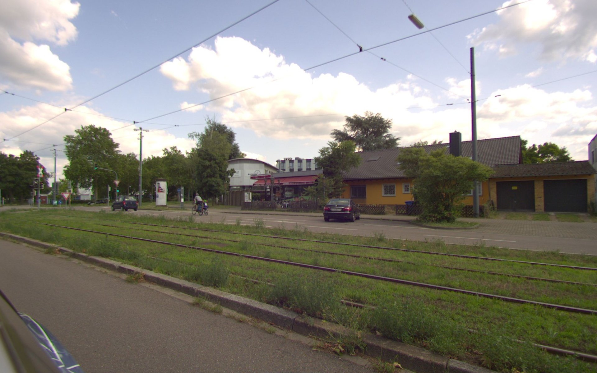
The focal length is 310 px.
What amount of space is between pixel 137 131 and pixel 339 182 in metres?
29.4

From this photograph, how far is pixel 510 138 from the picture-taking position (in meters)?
32.6

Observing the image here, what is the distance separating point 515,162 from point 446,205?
555 inches

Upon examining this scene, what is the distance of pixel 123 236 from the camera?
11994mm

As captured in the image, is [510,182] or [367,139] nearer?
[510,182]

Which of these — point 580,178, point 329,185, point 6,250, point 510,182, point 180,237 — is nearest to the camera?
point 6,250

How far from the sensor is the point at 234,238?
10.9 meters

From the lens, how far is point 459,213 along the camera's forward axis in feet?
58.8

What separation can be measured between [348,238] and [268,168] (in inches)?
2501

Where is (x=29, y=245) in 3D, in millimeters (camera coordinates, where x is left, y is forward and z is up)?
(7904, 9279, -1737)

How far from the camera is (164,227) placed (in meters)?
15.4

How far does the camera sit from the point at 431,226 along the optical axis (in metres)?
15.5

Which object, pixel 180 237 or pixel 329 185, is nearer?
pixel 180 237

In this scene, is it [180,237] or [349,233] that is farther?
[349,233]

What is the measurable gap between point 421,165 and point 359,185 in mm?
16682

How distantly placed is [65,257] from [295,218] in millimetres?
17175

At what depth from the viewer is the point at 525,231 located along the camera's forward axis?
13.9 meters

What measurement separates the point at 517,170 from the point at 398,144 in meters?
40.2

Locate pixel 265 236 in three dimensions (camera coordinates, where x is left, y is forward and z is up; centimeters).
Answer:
(104, 1126, -181)

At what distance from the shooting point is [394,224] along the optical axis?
60.9 feet

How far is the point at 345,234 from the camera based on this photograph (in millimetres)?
12381

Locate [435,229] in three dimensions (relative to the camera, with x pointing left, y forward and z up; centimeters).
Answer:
(-684, 1495, -207)

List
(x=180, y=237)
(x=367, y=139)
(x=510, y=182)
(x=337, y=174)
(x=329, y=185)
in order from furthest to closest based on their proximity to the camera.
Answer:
(x=367, y=139)
(x=337, y=174)
(x=329, y=185)
(x=510, y=182)
(x=180, y=237)
